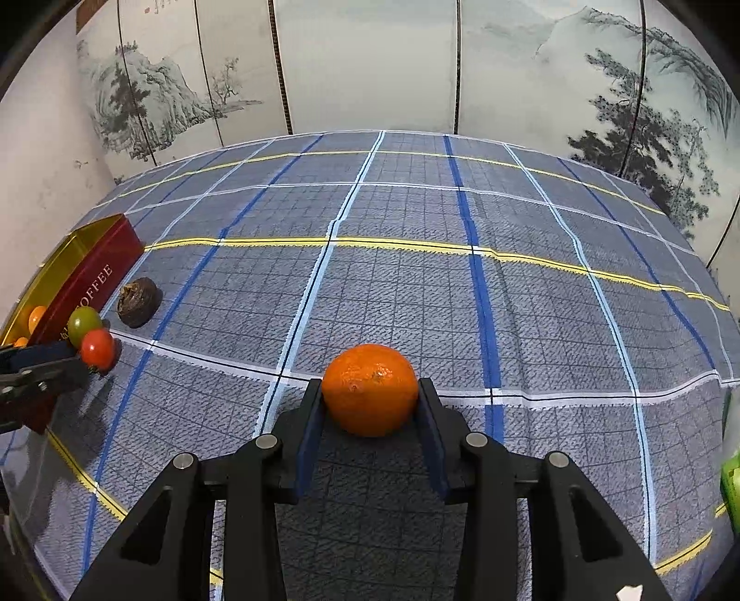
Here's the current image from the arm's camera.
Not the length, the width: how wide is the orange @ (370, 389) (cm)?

3.7cm

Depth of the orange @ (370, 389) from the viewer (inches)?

3.9in

